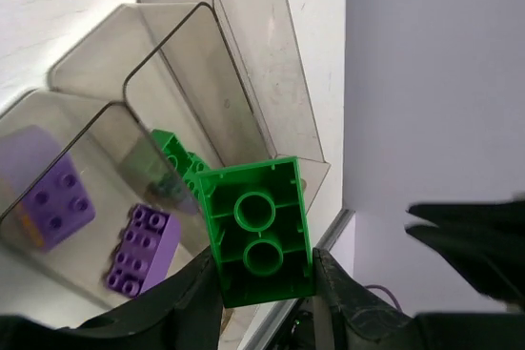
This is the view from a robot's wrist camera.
**If a robot cleared objects in order of distance from the camera, farthest first, would the green brick at pixel [252, 203] be cleared before the purple brick at pixel [144, 254]?**
no

**Considering only the green brick at pixel [252, 203] and the purple brick at pixel [144, 254], is the green brick at pixel [252, 203] in the foreground or the background?**
the foreground

**Which of the green brick at pixel [252, 203] or the purple brick at pixel [144, 254] would a right-to-left scan of the image pass over first?**
the green brick

**If a robot asked for the leftmost of the purple brick at pixel [144, 254] and the green brick at pixel [252, 203] picked the purple brick at pixel [144, 254], did it make a mistake?**
no

